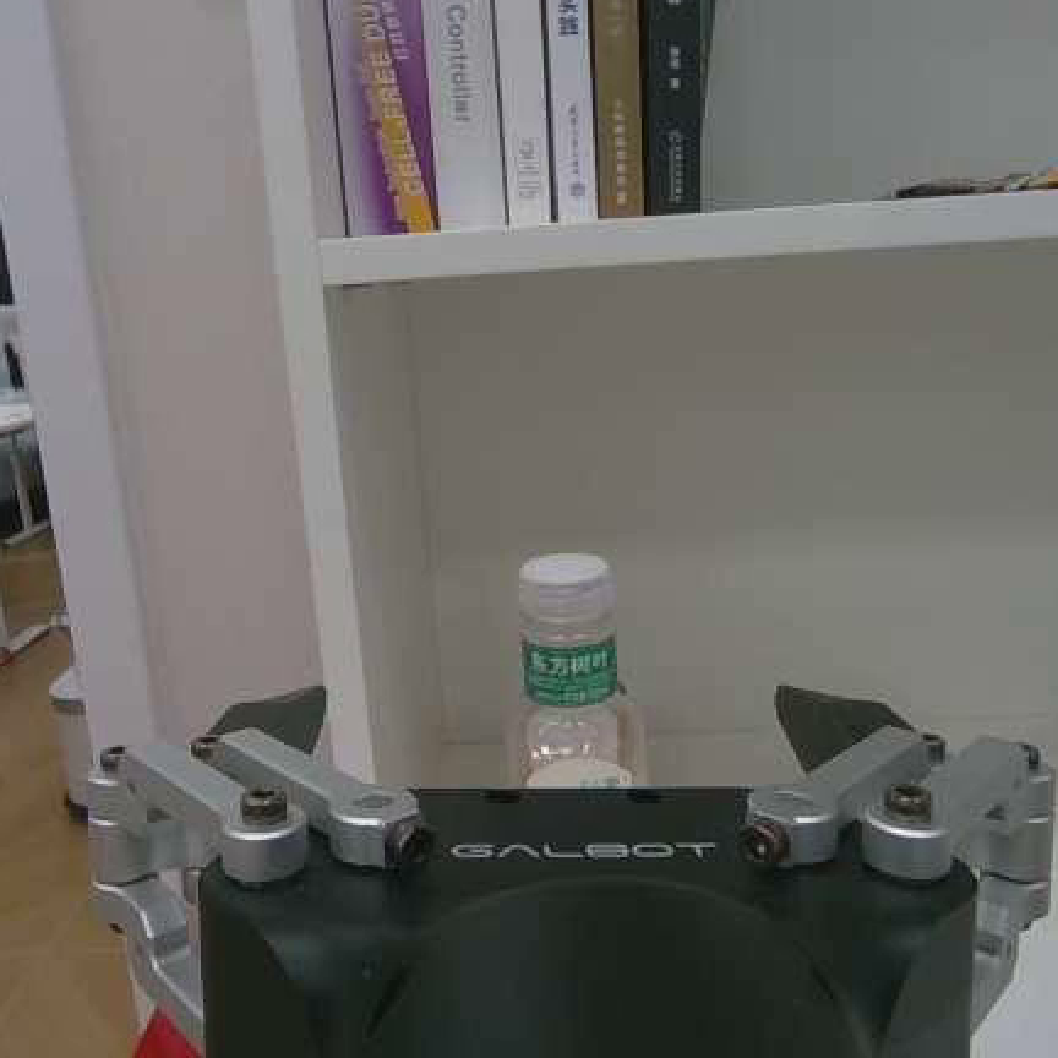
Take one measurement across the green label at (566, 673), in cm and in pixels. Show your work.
Physical size ≈ 3.9 cm
Edges: (526, 676), (616, 671)
Apparent size = √((616 - 526)² + (676 - 671)²) = 90 px
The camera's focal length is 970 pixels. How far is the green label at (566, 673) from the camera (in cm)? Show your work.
Depth = focal length × physical size / apparent size = 970 × 3.9 / 90 = 42.0 cm
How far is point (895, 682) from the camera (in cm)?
67.0
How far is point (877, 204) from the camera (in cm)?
37.4
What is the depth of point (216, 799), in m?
0.14
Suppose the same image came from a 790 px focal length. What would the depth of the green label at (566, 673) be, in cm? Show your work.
Depth = focal length × physical size / apparent size = 790 × 3.9 / 90 = 34.2 cm
